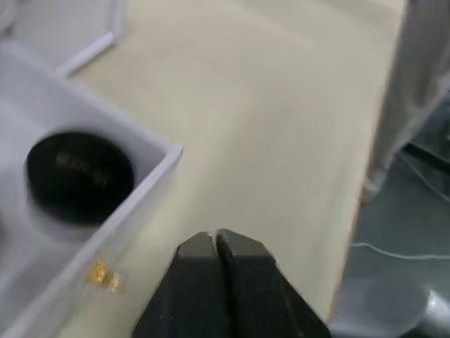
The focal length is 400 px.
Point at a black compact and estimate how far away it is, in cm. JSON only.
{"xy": [79, 173], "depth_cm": 19.0}
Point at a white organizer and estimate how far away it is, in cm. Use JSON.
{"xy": [90, 22], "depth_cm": 28.7}
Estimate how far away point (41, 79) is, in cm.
21.1
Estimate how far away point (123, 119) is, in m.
0.205
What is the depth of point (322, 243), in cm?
27.0
